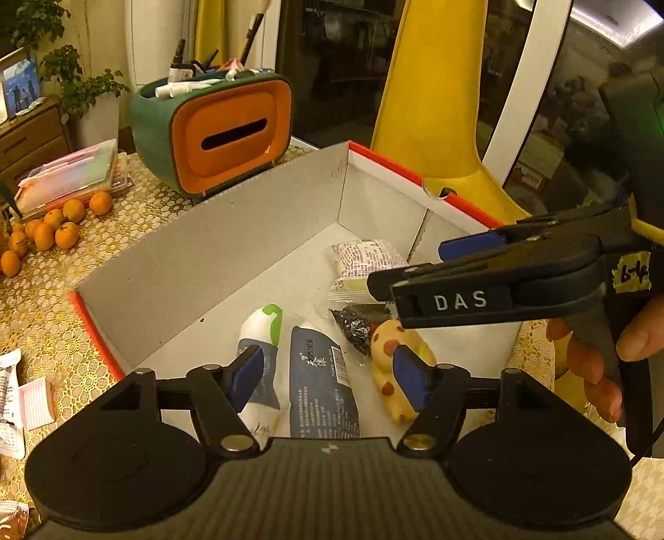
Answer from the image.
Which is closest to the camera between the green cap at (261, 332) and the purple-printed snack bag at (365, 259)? The green cap, I think.
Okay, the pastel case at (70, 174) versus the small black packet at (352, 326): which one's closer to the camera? I'd say the small black packet.
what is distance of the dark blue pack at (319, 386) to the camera Looks like 0.197 m.
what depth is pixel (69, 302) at It's roughly 0.247 m from the lens.
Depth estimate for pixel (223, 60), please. The depth is 1.124 m.
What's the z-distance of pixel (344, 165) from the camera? I'd say 0.307 m.
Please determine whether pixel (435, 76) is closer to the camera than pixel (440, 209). No.
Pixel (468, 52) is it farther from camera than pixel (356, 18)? No.
